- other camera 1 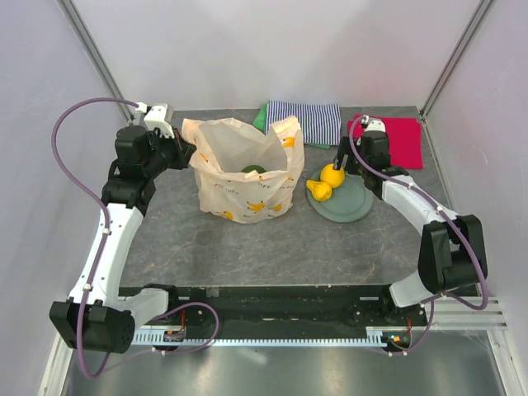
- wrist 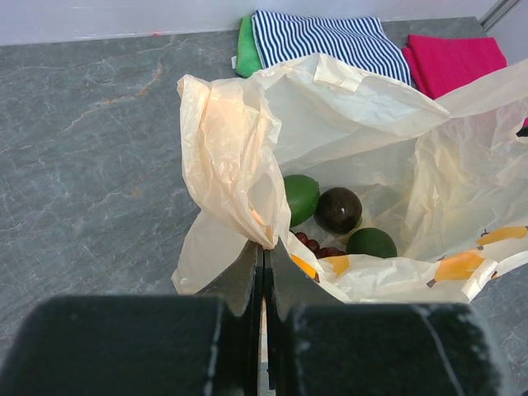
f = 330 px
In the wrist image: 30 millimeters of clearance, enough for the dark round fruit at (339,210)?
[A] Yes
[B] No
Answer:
[B] No
